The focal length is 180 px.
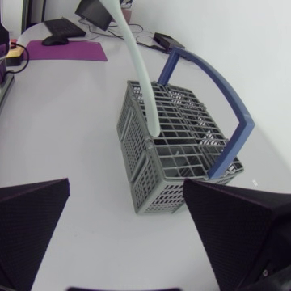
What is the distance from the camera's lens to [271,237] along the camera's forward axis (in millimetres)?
43

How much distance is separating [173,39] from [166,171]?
117.1cm

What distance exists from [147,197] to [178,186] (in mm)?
50

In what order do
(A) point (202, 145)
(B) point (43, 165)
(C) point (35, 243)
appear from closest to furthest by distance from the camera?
(C) point (35, 243), (A) point (202, 145), (B) point (43, 165)

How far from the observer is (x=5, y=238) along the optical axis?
0.140 feet

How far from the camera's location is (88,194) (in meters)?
0.284

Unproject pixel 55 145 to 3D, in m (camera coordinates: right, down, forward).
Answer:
(-0.174, 0.001, 0.327)

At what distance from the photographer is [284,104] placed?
54.9 centimetres

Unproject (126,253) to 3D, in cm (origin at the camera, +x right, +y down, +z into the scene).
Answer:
(-2.5, 16.1, 23.9)

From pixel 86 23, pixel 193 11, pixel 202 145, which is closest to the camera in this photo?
pixel 202 145

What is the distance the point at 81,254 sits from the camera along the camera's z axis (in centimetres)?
21.6

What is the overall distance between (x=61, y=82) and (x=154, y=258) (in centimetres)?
50.0

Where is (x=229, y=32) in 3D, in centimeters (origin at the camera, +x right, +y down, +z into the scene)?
(43.8, -55.6, 73.1)

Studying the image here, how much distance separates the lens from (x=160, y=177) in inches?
8.40

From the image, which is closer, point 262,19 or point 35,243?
point 35,243

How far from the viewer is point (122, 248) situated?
0.793 feet

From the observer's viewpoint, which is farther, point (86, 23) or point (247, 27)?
point (86, 23)

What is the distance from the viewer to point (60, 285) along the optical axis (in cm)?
17.3

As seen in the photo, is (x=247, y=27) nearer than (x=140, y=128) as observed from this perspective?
No

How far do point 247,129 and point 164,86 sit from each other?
21.4 centimetres

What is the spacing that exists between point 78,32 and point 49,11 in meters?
3.613

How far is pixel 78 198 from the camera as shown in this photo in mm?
274

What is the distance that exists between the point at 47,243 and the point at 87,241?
0.608 feet
